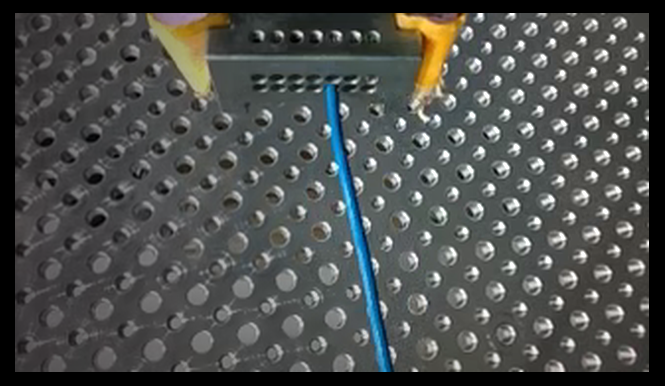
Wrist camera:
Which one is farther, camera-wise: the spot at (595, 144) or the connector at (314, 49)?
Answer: the spot at (595, 144)
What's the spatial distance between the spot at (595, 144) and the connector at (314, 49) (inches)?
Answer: 10.3in
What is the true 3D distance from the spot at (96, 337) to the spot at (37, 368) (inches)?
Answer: 1.0in
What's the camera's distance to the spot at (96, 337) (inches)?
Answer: 10.0in
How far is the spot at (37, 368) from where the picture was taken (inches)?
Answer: 9.8in
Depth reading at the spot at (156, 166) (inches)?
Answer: 11.0in
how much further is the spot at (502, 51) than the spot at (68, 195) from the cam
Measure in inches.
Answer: 2.5in
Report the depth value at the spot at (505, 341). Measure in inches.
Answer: 11.4in
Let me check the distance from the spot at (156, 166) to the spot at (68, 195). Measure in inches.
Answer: 1.6in
